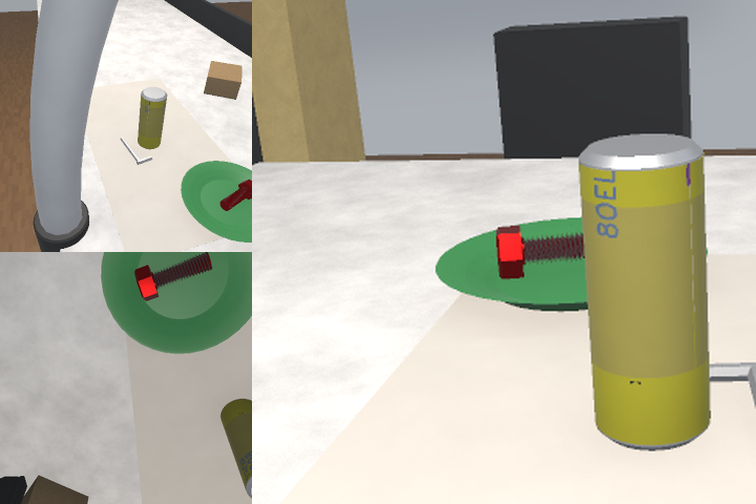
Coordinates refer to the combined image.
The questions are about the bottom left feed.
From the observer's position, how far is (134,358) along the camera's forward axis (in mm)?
408

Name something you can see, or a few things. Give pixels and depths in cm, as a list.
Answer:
- bolt (173, 274): 32.6 cm

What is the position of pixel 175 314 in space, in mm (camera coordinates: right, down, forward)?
(59, -75, 372)

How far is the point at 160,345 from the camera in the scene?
1.242ft

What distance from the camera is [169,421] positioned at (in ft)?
1.496

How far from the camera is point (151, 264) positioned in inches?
13.58

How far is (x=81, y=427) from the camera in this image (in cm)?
46.9

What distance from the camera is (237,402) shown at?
422mm

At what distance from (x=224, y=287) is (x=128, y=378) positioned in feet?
0.540

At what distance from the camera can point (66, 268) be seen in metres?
0.356

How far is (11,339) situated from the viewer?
40.3 centimetres

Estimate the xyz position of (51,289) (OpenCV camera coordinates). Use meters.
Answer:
(-0.085, -0.103, 0.368)
